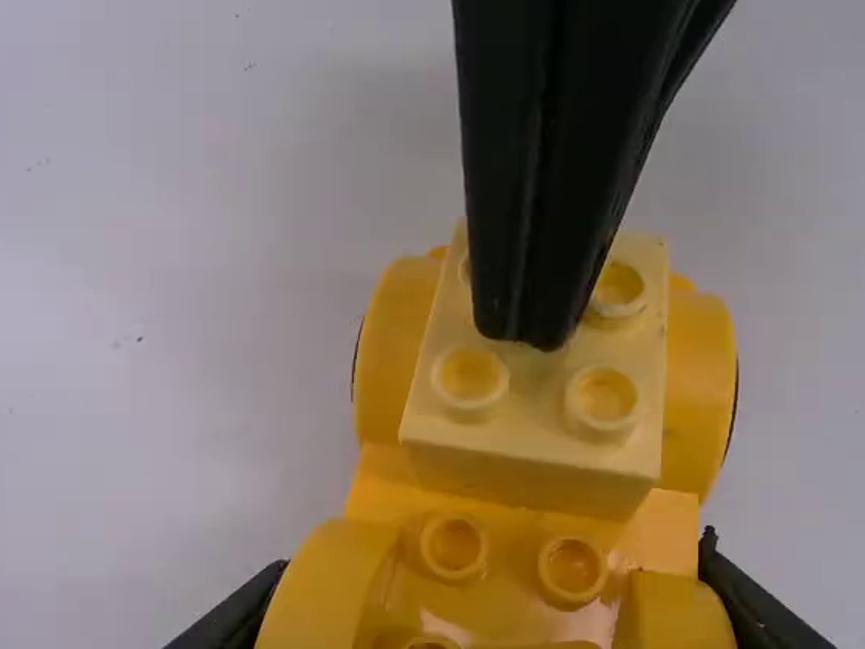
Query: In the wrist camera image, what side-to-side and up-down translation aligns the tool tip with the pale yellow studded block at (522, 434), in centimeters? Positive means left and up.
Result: -0.4, +3.4
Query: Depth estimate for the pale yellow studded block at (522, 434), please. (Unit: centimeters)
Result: 7.2
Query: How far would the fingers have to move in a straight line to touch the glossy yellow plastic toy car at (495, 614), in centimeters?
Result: 1.8
